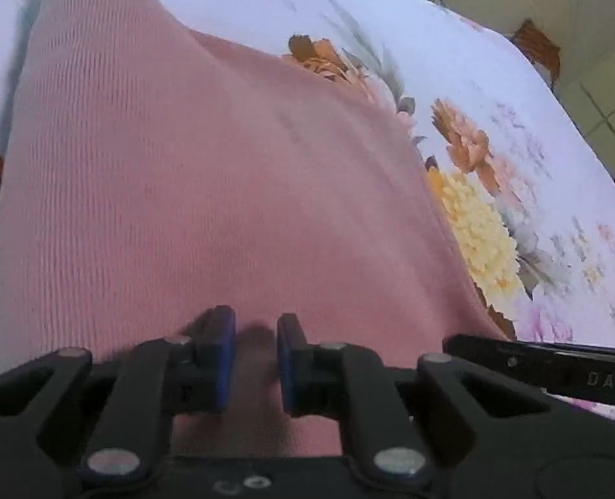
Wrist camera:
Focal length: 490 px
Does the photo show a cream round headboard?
nope
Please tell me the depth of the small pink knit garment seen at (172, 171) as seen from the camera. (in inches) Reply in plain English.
That's 7 inches.
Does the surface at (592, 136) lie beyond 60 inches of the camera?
yep
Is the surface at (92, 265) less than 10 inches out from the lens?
yep
